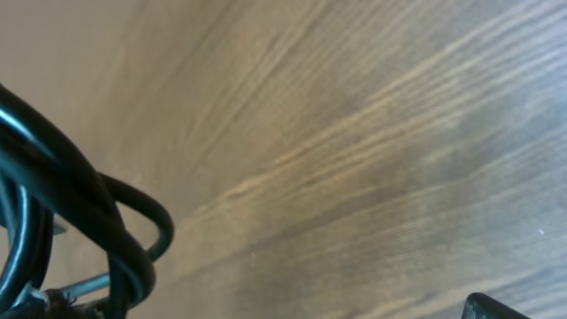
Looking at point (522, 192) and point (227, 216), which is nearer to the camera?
point (522, 192)

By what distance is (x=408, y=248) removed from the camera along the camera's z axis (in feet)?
1.028

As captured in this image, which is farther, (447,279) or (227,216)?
(227,216)

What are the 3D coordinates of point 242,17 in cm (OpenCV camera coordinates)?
(-4.9, -16.8, 46.7)

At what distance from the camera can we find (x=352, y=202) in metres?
0.352

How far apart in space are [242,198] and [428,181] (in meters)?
0.229

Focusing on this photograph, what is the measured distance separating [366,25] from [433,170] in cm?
13.8

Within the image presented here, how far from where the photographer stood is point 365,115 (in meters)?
0.343

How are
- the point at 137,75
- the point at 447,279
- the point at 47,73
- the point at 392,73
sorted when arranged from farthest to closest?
the point at 47,73 > the point at 137,75 > the point at 392,73 > the point at 447,279

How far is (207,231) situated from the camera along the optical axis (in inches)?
20.29

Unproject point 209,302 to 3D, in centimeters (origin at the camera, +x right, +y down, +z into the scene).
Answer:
(-9.7, 18.9, 51.0)

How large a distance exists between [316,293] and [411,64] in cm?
22.7

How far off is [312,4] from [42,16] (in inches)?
19.32

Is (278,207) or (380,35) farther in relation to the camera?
(278,207)

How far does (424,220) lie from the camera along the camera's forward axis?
11.97 inches

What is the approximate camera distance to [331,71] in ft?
1.214

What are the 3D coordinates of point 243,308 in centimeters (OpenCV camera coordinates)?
(-4.7, 17.7, 46.0)

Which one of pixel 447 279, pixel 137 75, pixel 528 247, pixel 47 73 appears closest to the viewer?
pixel 528 247

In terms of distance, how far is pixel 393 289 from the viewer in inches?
12.70

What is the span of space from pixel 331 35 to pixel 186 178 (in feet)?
0.964

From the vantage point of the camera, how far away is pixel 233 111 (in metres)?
0.477

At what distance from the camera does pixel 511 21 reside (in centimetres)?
26.4

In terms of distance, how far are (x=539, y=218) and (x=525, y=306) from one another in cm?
5.9
